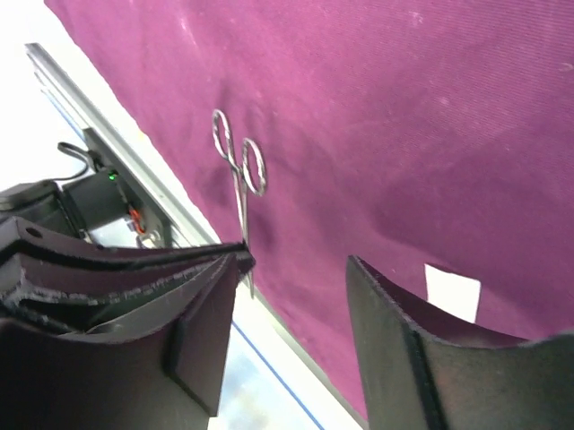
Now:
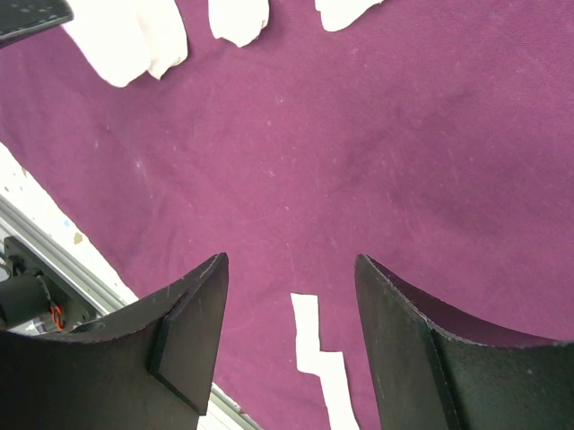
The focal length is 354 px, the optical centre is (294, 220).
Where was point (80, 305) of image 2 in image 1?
[153, 213]
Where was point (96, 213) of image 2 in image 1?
[151, 106]
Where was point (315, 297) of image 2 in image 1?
[475, 280]
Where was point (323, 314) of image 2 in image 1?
[486, 312]
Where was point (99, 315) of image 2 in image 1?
[173, 227]
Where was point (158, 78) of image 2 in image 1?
out of view
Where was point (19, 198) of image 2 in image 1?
[86, 86]
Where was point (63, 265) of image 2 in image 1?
[135, 169]
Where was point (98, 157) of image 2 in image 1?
[138, 19]
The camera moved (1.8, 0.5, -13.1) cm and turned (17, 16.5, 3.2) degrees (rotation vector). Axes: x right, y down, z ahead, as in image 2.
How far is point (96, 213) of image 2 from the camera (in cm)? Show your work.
In image 1: (151, 106)
Lens distortion: small
Without the rotation = (151, 106) rotated by (-17, -16.5, -3.2) degrees = (20, 217)
Parallax in x = 20 − 96 = -76 px
Pixels from centre = 20 − 294 = -274 px
Depth = (focal length × move right − pixels from centre × move ahead) / parallax = (354 × 1.8 − (-274) × (-13.1)) / (-76) = (637.2 − 3589.4) / (-76) = -2952.2 / (-76) = 38.8 cm
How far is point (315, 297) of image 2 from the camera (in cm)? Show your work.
In image 1: (475, 280)
Lens distortion: small
Without the rotation = (475, 280) rotated by (-17, -16.5, -3.2) degrees = (376, 377)
Parallax in y = 377 − 297 = 80 px
Pixels from centre = 377 − 220 = 157 px
Depth = (focal length × move down − pixels from centre × move ahead) / parallax = (354 × 0.5 − 157 × (-13.1)) / 80 = (177 − (-2056.7)) / 80 = 2233.7 / 80 = 27.9 cm
